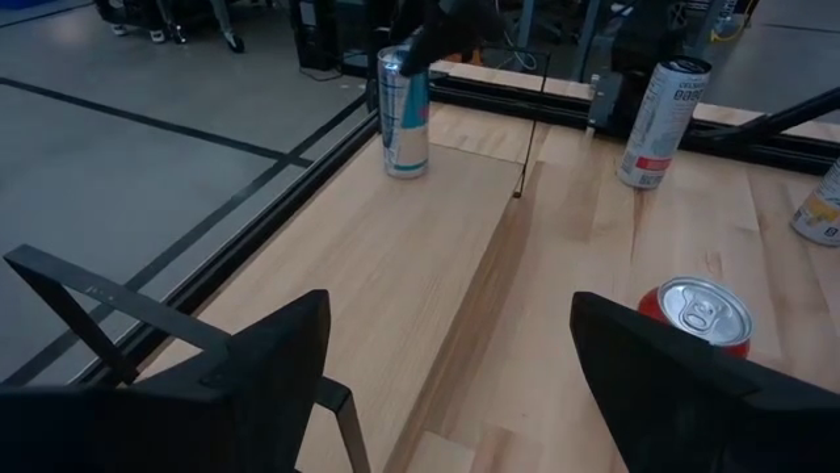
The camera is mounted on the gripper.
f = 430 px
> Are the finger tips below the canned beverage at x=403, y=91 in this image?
yes
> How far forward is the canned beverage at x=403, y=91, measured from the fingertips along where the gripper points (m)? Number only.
0.360
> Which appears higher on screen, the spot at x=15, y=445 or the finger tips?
the finger tips
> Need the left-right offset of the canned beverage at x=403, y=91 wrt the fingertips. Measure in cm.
3.1 to the left
